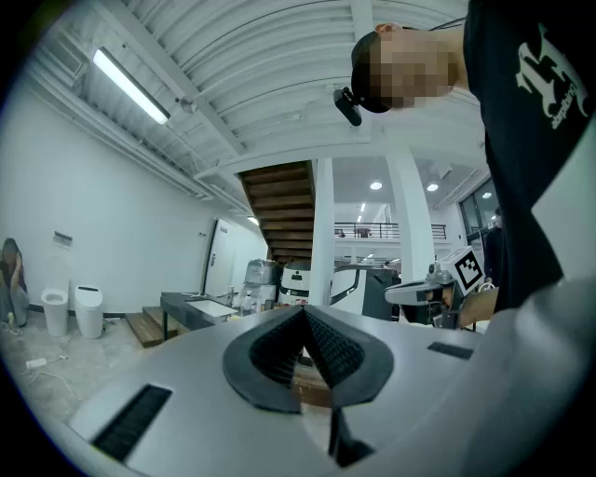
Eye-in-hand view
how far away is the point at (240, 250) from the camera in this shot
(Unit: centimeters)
419.8

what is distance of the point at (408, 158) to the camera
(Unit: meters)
1.133

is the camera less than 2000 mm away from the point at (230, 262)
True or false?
false

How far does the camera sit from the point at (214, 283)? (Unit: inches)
125.5

